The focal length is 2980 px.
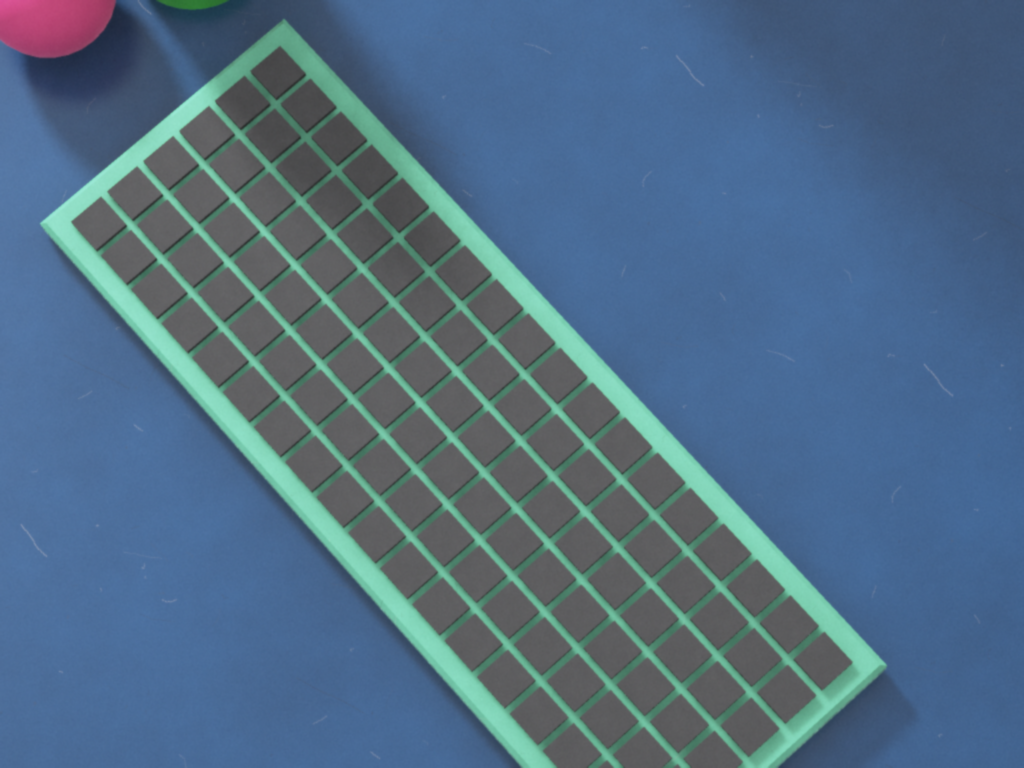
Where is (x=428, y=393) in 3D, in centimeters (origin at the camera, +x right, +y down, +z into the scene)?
(-3.3, 0.4, 117.5)

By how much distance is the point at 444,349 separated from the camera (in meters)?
1.176

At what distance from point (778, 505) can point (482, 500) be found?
0.117 meters

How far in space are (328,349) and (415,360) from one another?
0.035m

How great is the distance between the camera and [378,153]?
47.10 inches

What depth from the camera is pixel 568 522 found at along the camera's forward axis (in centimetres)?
116.0

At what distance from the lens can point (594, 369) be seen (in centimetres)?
117.4

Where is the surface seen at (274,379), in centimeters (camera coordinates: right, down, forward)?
(-9.4, -0.2, 117.9)

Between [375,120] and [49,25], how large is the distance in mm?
135

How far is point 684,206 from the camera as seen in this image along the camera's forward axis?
3.948 ft

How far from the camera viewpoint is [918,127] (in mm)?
1207

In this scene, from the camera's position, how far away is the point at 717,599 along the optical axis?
114.7cm

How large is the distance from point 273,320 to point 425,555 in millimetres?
113

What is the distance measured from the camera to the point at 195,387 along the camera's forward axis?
3.869ft

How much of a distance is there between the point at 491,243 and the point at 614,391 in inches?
3.09

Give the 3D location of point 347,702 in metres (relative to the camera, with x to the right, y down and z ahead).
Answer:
(-0.064, 0.124, 1.160)

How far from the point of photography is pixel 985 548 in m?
1.164

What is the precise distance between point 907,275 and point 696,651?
0.582 ft
